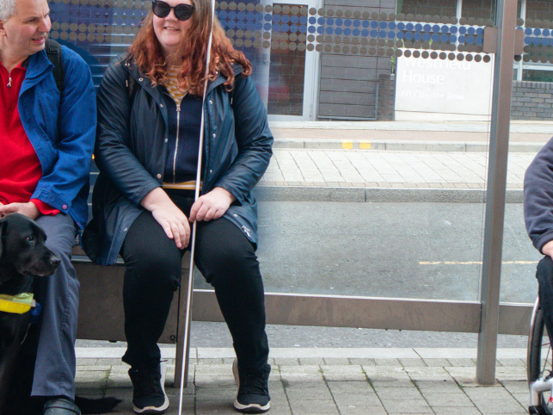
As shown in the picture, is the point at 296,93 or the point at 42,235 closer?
the point at 42,235

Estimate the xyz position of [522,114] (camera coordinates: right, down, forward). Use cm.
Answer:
(109, -41, 442)

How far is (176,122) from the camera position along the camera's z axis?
13.0ft

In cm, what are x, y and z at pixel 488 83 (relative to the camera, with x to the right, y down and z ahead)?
(94, -55, 441)

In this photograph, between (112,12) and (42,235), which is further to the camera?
(112,12)

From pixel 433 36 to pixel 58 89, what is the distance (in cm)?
166

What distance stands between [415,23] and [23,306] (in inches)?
83.4

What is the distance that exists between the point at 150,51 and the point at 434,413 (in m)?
1.82

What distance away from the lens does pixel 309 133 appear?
4.50 meters

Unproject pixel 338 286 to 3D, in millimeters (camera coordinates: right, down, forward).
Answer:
(283, 358, 4572)

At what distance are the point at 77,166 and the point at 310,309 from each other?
1218 millimetres

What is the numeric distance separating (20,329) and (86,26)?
154 centimetres

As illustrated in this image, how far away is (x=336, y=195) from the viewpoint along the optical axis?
4635 millimetres

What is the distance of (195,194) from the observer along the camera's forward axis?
3.89 metres

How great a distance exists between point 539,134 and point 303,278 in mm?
1241

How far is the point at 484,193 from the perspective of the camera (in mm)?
4558

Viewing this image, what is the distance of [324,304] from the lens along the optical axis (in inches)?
173

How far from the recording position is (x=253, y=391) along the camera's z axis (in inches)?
153

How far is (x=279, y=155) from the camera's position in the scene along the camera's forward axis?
14.7 feet

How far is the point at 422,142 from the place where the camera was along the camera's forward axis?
4.62m

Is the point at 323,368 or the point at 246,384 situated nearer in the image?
the point at 246,384
